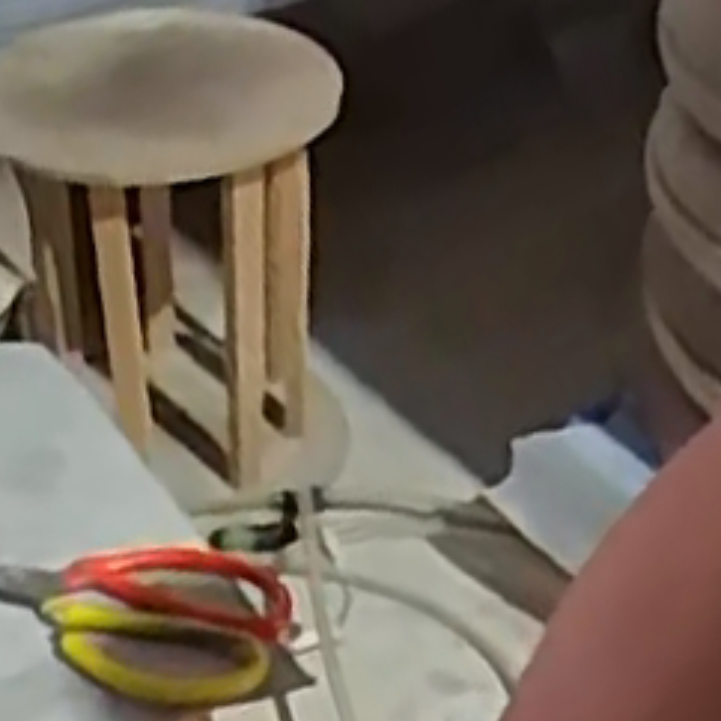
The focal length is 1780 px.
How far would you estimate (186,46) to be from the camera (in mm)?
1487

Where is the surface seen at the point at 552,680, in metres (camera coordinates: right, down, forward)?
(0.045, 0.076, 0.438)

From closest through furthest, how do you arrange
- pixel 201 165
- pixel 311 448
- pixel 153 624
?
1. pixel 153 624
2. pixel 201 165
3. pixel 311 448

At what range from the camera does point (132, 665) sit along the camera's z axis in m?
0.74

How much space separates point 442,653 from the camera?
4.690 ft

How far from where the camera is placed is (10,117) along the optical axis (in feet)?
4.51

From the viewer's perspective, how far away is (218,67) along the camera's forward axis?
4.763 feet

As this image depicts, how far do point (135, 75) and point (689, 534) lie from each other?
3.488 feet

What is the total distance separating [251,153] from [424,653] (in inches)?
16.35

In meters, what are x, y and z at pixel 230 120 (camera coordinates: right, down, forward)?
(-0.102, -0.189, 1.397)

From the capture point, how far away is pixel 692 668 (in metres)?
0.42

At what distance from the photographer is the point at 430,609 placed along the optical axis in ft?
4.88

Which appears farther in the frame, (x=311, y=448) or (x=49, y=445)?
(x=311, y=448)

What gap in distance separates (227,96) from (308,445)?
335 mm

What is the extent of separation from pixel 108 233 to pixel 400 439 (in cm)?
35.7

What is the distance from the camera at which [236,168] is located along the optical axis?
54.09 inches

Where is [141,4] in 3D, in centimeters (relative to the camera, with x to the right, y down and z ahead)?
(-19.6, -32.1, 158.4)

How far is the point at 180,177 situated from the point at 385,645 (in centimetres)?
40.2

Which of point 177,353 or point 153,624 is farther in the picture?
point 177,353

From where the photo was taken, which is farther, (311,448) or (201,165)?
(311,448)

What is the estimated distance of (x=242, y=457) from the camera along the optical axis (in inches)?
61.46

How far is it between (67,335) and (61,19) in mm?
289

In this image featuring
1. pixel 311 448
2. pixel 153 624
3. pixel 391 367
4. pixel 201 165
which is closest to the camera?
pixel 153 624
